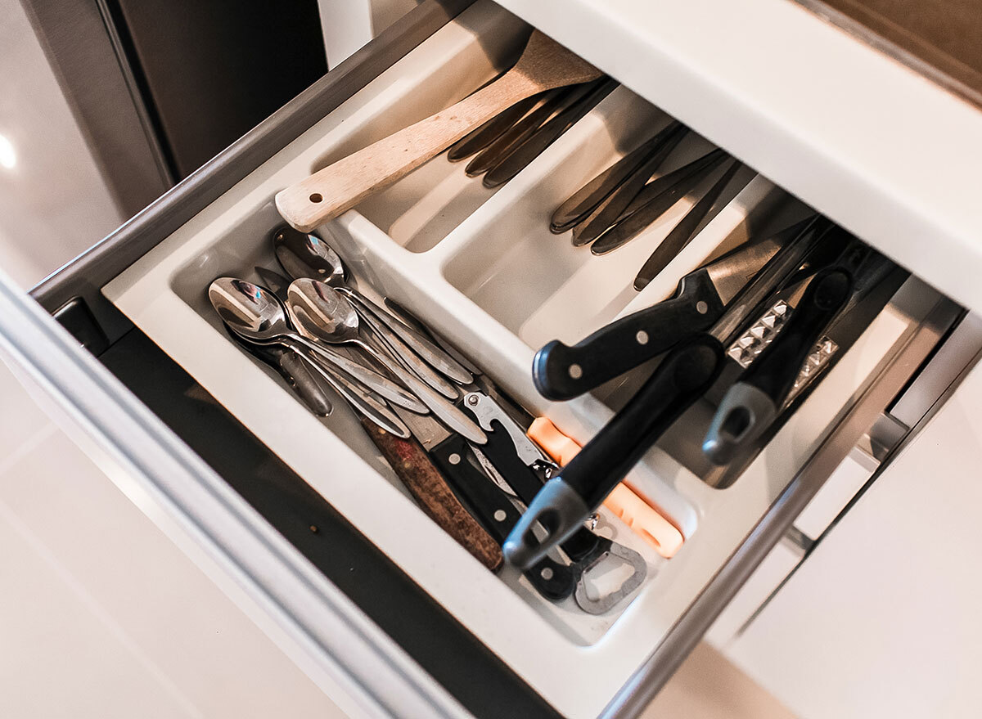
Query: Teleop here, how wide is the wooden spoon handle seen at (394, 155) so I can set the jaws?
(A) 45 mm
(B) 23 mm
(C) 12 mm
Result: (B) 23 mm
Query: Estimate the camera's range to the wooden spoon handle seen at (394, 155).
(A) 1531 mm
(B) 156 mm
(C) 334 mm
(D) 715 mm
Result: (D) 715 mm
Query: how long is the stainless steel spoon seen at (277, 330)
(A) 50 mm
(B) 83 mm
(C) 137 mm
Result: (C) 137 mm
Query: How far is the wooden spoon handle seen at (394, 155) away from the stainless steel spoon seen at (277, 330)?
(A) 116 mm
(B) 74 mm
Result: (A) 116 mm
